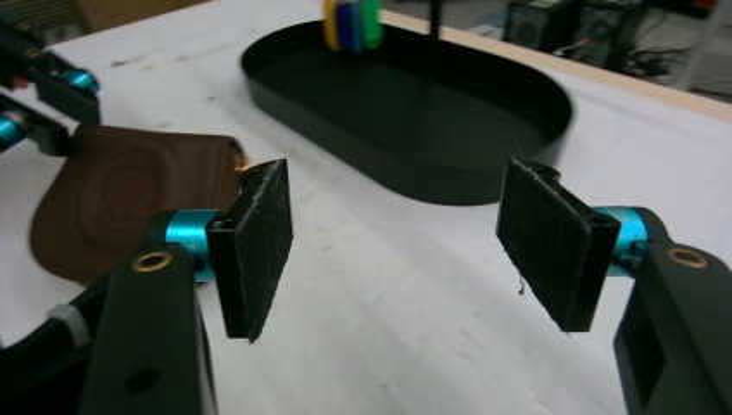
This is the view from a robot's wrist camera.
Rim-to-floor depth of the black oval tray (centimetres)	2.8
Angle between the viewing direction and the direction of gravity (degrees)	46
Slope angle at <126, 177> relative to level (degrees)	24
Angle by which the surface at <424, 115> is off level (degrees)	1
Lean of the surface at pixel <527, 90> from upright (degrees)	9
